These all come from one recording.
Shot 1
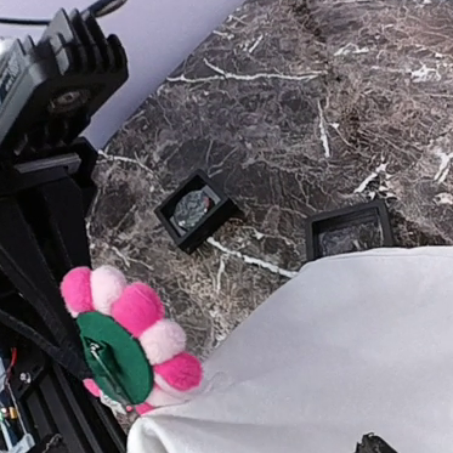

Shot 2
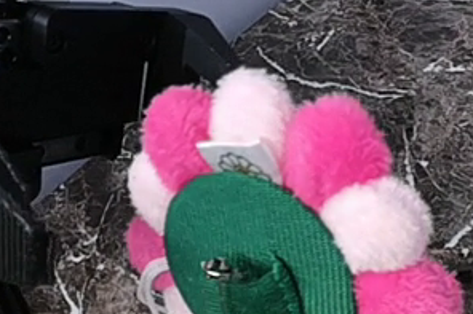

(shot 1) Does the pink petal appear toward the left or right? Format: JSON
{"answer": "left"}
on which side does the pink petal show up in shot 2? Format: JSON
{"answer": "right"}
